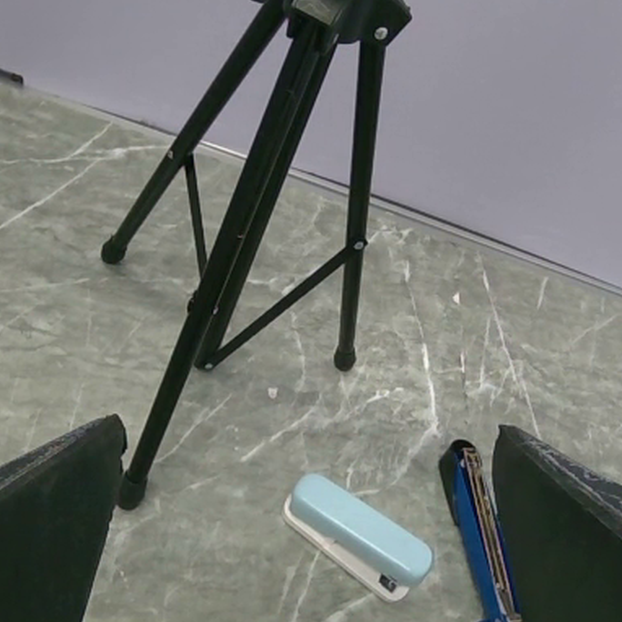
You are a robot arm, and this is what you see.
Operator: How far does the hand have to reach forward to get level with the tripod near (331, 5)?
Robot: 20.0 centimetres from the fingertips.
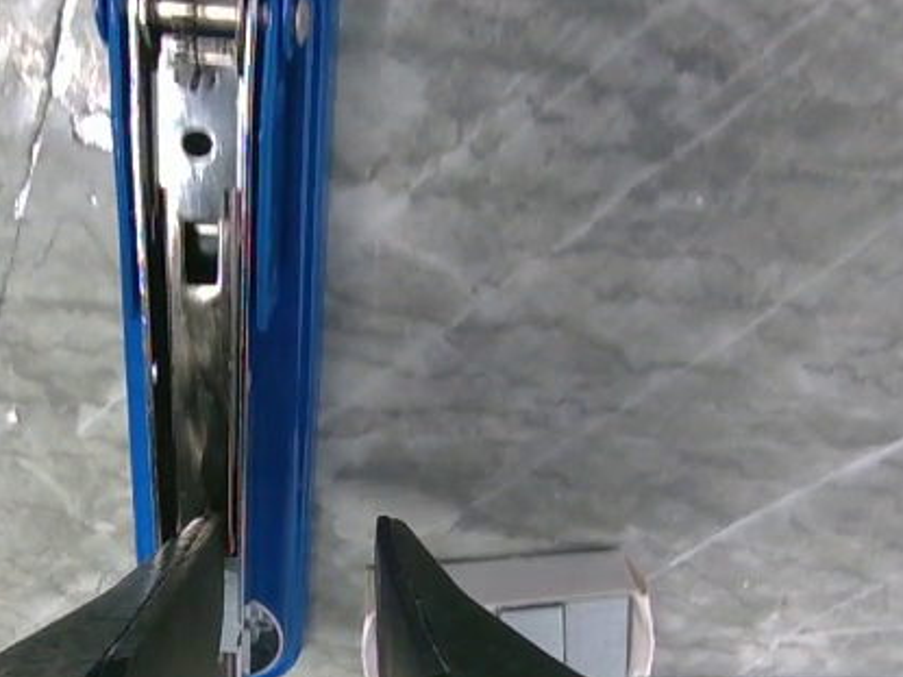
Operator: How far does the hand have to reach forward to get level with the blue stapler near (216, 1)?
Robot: 2.4 centimetres from the fingertips.
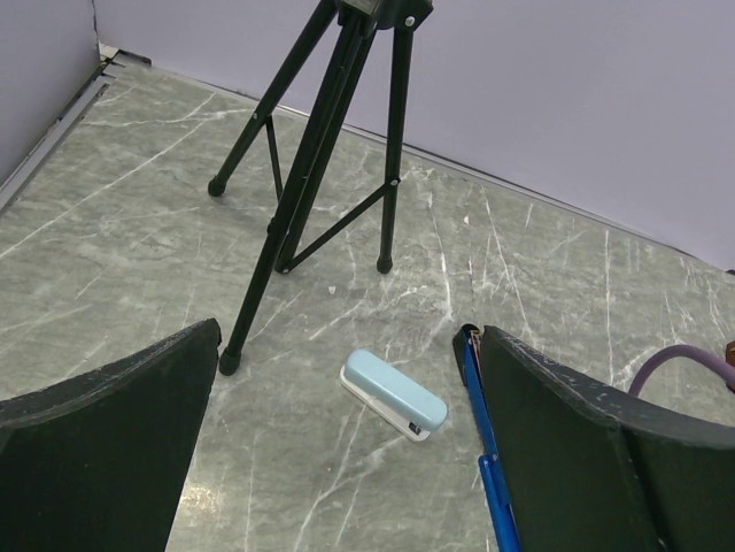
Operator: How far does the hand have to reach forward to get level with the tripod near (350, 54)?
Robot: 18.3 centimetres from the fingertips.
